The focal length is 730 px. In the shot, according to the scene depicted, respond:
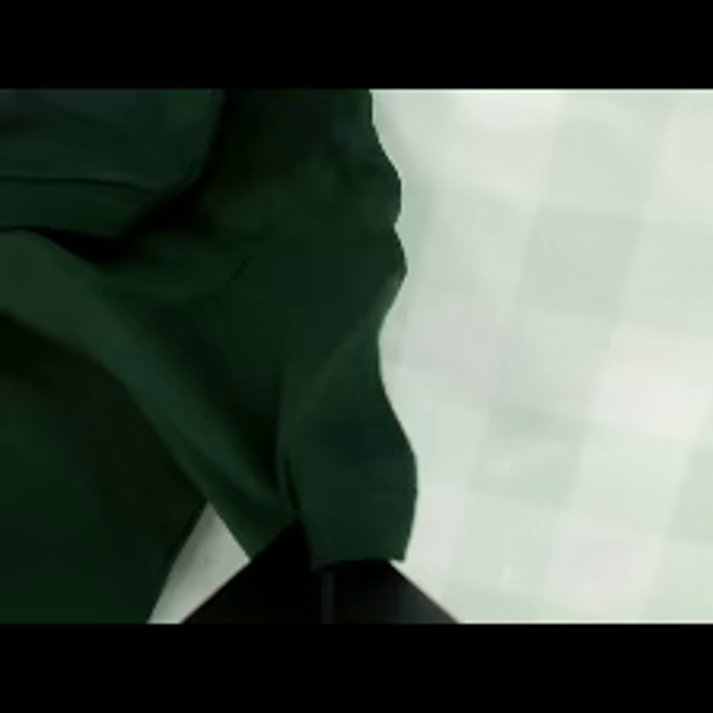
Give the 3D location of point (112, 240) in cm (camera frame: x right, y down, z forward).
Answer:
(-8.0, -6.3, 29.6)

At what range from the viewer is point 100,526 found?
1.086ft

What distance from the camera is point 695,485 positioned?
303 millimetres

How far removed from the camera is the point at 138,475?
326 mm

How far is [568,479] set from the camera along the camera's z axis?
314mm

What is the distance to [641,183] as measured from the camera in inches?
11.40

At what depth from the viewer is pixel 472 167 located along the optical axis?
302 mm

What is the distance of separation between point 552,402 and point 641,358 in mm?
39

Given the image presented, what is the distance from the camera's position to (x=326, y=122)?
11.56 inches

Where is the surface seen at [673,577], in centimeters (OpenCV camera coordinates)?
(15.4, 7.7, 31.1)

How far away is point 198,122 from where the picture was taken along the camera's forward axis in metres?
0.29

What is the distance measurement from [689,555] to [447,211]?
0.18m

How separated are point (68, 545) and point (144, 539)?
34mm

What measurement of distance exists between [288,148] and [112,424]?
13.9 cm

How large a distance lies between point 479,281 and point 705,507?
0.13m

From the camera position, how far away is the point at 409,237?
0.31m

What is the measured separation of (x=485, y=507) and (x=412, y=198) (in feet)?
0.46

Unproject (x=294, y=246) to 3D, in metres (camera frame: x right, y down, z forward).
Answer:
(-0.006, -0.061, 0.296)
